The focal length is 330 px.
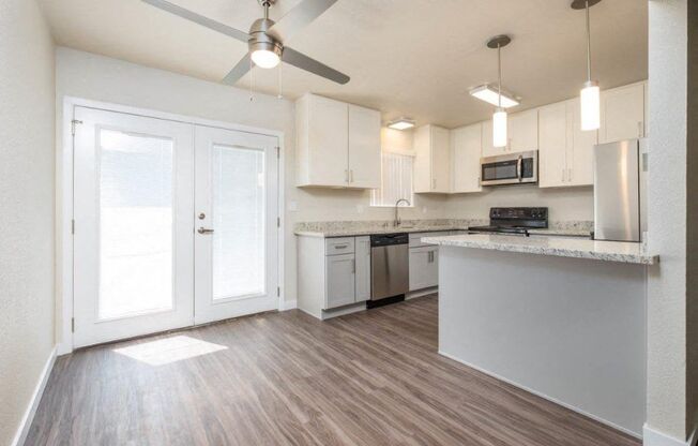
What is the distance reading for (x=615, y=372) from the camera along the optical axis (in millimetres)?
1678

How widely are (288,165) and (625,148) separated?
339cm

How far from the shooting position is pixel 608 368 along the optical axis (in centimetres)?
170

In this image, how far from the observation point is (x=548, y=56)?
2.80 meters

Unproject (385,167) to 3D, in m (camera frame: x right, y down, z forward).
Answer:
(0.55, -0.82, 4.85)

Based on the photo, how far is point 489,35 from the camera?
249 cm

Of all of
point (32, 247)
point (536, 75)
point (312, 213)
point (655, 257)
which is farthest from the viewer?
point (312, 213)

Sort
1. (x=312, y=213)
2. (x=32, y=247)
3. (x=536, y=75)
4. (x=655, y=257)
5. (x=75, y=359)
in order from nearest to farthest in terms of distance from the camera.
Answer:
(x=655, y=257) < (x=32, y=247) < (x=75, y=359) < (x=536, y=75) < (x=312, y=213)

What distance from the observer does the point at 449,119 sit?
4680mm

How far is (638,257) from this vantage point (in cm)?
146

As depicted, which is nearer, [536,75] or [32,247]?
[32,247]

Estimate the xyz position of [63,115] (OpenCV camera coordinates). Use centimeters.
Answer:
(-227, -86, 260)

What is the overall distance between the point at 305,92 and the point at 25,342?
3061 millimetres

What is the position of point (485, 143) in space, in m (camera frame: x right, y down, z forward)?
(1.97, -1.15, 4.71)

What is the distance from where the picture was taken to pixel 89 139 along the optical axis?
270 centimetres

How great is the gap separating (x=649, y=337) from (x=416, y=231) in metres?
2.80

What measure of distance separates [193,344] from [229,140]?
77.4 inches

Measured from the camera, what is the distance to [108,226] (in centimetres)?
279

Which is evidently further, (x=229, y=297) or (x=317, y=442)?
(x=229, y=297)

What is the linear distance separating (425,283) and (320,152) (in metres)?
2.19

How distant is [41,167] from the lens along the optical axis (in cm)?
214

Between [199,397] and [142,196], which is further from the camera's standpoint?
[142,196]

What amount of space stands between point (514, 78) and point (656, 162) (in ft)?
6.95
